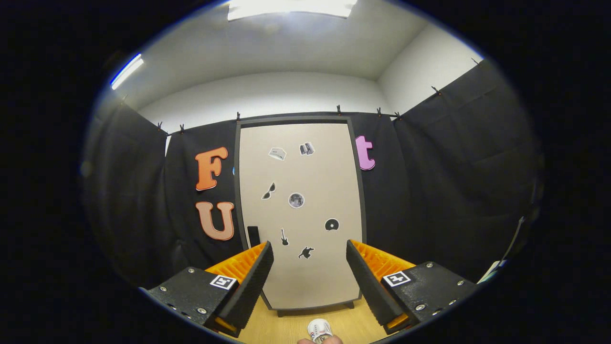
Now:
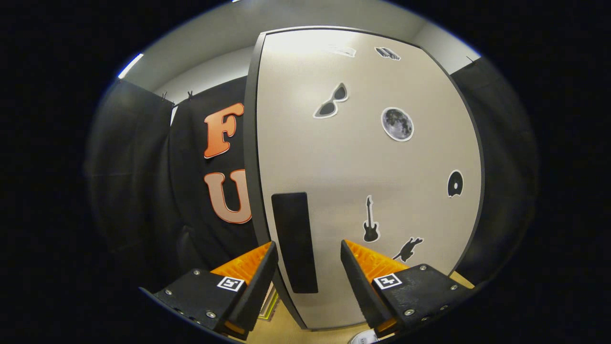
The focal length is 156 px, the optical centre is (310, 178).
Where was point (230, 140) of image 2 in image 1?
[216, 179]
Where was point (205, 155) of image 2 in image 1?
[197, 188]
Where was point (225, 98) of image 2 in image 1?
[211, 139]
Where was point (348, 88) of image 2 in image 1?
[276, 185]
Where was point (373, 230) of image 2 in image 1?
[285, 240]
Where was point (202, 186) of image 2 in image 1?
[193, 210]
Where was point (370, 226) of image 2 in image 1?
[284, 239]
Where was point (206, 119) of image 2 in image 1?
[197, 157]
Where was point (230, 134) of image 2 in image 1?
[216, 173]
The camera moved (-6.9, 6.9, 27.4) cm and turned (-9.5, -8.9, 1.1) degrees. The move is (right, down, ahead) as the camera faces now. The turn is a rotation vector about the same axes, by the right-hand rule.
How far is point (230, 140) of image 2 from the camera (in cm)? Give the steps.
Match in image 1: (216, 179)
Lens distortion: too large to triangulate
Estimated depth ≈ 66.7 cm
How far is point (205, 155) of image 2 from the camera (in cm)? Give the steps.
Match in image 1: (197, 188)
Lens distortion: too large to triangulate
Estimated depth ≈ 68.3 cm
